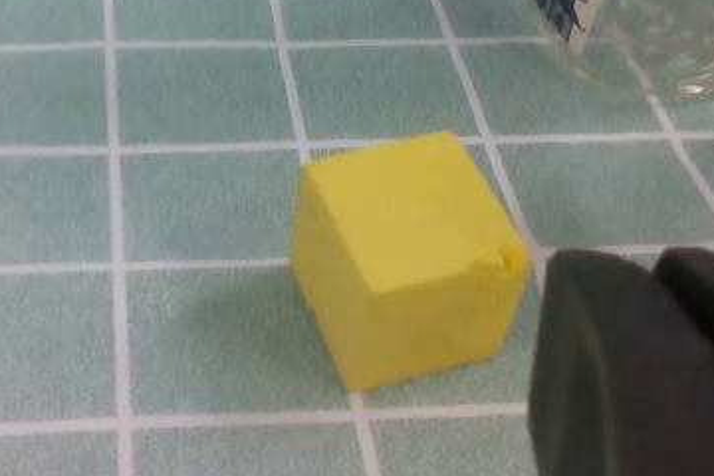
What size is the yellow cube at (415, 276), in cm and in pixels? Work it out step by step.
Actual span ≈ 4.9 cm
Edge pixels: (380, 146), (442, 372)
Span in the image = √((442 - 380)² + (372 - 146)²) = 234 px
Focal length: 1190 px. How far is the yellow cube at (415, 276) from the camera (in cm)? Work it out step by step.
Depth = focal length · actual span / span in the image = 1190 · 4.9 / 234 = 24.9 cm
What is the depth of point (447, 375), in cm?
25.1
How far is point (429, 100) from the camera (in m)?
0.315
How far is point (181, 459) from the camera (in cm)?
23.5
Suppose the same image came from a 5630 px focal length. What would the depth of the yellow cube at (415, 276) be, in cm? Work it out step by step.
Depth = focal length · actual span / span in the image = 5630 · 4.9 / 234 = 117.9 cm
